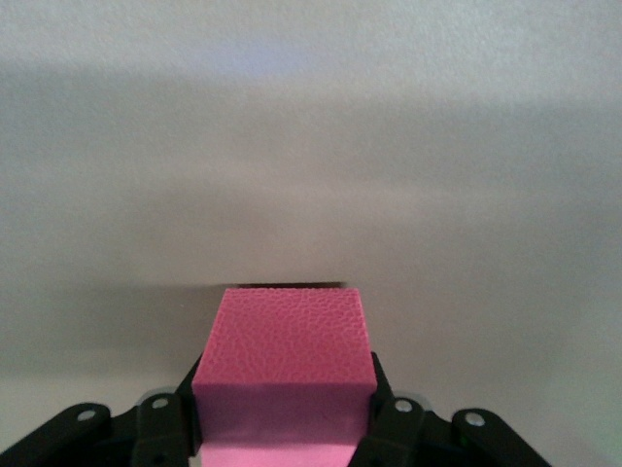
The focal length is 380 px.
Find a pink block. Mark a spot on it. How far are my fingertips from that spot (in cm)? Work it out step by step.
Where the fingertips would meet: at (290, 380), depth: about 16.4 cm
Pink block: at (284, 383), depth: about 11.8 cm
Ahead = object depth - fingertip depth = 11.8 - 16.4 = -4.6 cm
Right of the fingertips: about 0.1 cm
Down from the fingertips: about -1.7 cm
Straight-line distance = sqrt(ahead^2 + right^2 + down^2) = sqrt((-4.6)^2 + 0.1^2 + (-1.7)^2) = 4.9 cm
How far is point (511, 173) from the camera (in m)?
0.16
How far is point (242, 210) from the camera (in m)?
0.16
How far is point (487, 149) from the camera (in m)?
0.15
